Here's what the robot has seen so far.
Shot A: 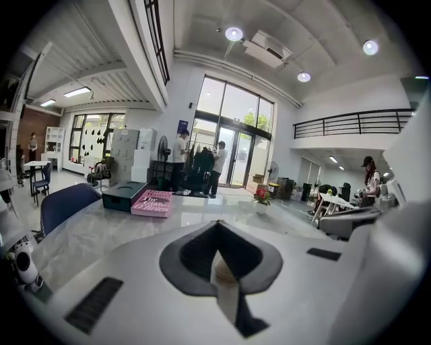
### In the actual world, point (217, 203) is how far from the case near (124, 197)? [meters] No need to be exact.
0.5 m.

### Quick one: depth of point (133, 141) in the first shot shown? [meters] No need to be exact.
2.4 m.

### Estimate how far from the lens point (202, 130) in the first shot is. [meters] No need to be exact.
3.5 m.

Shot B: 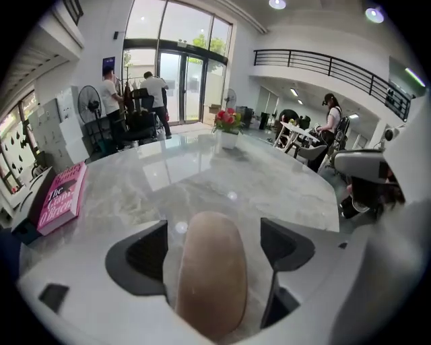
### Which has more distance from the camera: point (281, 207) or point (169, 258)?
Point (281, 207).

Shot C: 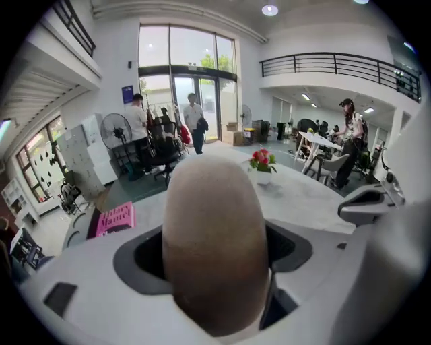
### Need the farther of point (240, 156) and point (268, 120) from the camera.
Point (268, 120).

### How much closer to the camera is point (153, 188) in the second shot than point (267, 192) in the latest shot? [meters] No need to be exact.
0.2 m.

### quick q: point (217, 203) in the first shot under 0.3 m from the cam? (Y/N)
N.

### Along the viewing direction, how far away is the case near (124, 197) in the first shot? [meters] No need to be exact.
0.3 m.

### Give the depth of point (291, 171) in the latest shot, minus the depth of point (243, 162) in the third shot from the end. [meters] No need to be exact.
-3.7 m.

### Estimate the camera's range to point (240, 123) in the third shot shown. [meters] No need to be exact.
3.9 m.

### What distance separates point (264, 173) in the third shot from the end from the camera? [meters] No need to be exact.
4.4 m.

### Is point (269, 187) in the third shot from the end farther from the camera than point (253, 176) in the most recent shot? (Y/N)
Y.

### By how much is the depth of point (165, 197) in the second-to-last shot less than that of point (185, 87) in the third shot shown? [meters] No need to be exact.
2.4 m.

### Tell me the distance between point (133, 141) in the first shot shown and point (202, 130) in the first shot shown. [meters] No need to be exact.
2.3 m.

